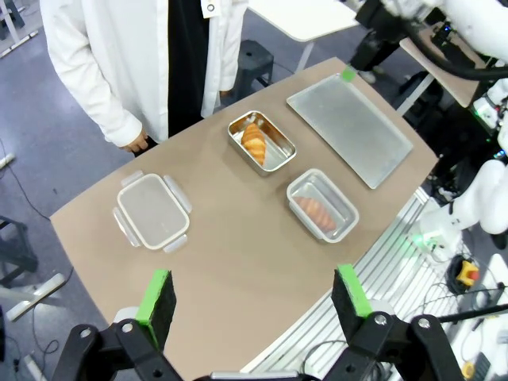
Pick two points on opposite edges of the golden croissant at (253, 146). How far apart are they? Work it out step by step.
Real size ≈ 5.8 cm
Edge pixels: (247, 151), (263, 138)
Apparent size = √((263 - 247)² + (151 - 138)²) = 21 px
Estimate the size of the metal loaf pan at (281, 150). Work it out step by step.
Real size ≈ 18.7 cm
Edge pixels: (238, 118), (282, 166)
Apparent size = √((282 - 238)² + (166 - 118)²) = 65 px
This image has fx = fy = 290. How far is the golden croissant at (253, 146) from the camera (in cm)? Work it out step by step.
Distance = focal length × real size / apparent size = 290 × 5.8 / 21 = 80.1 cm
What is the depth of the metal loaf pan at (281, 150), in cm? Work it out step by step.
Distance = focal length × real size / apparent size = 290 × 18.7 / 65 = 83.4 cm
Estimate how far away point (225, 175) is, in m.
0.774
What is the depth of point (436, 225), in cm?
89.4
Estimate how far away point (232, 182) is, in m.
0.770
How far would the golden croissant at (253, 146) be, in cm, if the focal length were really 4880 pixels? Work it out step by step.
Distance = focal length × real size / apparent size = 4880 × 5.8 / 21 = 1347.8 cm
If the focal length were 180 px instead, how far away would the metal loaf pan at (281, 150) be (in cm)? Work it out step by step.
Distance = focal length × real size / apparent size = 180 × 18.7 / 65 = 51.8 cm
